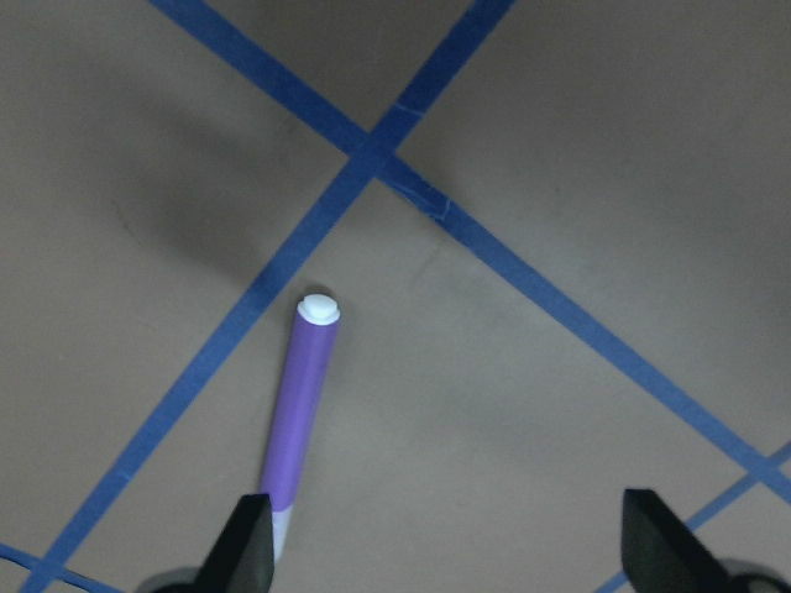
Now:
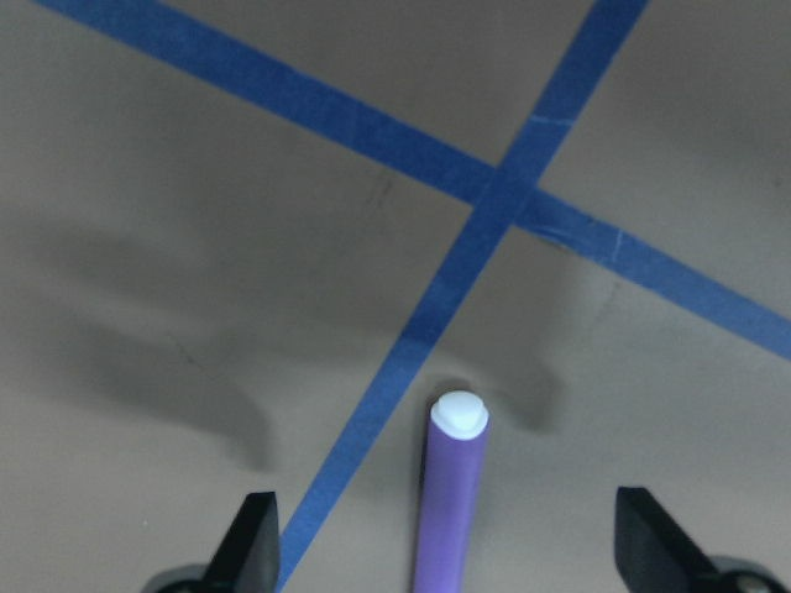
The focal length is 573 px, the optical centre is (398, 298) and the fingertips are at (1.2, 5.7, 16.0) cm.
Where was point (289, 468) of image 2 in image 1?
[186, 333]
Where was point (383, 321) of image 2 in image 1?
[274, 229]
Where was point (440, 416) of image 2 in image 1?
[304, 309]
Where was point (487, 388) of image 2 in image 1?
[342, 297]
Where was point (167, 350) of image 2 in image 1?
[111, 214]
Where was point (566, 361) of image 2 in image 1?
[402, 289]
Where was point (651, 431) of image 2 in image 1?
[457, 358]
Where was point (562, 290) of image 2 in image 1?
[405, 234]
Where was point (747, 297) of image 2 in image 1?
[534, 268]
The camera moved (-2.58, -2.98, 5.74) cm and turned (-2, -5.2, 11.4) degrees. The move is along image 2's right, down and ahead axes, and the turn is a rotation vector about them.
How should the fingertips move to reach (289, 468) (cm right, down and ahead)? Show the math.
Match in image 1: (186, 333)
Lens distortion: small
Corrected for the turn = (186, 333) rotated by (2, 5.2, -11.4) degrees = (252, 347)
Disparity in y = 347 - 468 = -121 px
Pixels from centre = 347 - 298 = 49 px
Depth = (focal length · move down - pixels from centre · move ahead) / disparity = (573 · (-2.98) - 49 · 5.74) / (-121) = (-1707.54 - 281.26) / (-121) = -1988.8 / (-121) = 16.4 cm
Right of the camera = (x - centre x) · depth / focal length = (289 - 398) · 16.4 / 573 = -3.1 cm
Down from the camera = (y - centre y) · depth / focal length = (468 - 298) · 16.4 / 573 = 4.9 cm
Offset = (right, down, depth) - fingertips = (-3.1, 4.9, 16.4) - (1.2, 5.7, 16.0) = (-4.3, -0.8, 0.4) cm
Is that point where the fingertips would close? maybe
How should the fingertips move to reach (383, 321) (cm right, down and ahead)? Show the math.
Match in image 1: (274, 229)
Lens distortion: small
Corrected for the turn = (274, 229) rotated by (2, 5.2, -11.4) degrees = (314, 231)
Disparity in y = 231 - 321 = -90 px
Pixels from centre = 231 - 298 = -67 px
Depth = (focal length · move down - pixels from centre · move ahead) / disparity = (573 · (-2.98) - (-67) · 5.74) / (-90) = (-1707.54 - (-384.58)) / (-90) = -1322.96 / (-90) = 14.7 cm
Right of the camera = (x - centre x) · depth / focal length = (383 - 398) · 14.7 / 573 = -0.4 cm
Down from the camera = (y - centre y) · depth / focal length = (321 - 298) · 14.7 / 573 = 0.6 cm
Offset = (right, down, depth) - fingertips = (-0.4, 0.6, 14.7) - (1.2, 5.7, 16.0) = (-1.6, -5.1, -1.3) cm
Is that point where the fingertips would close? no
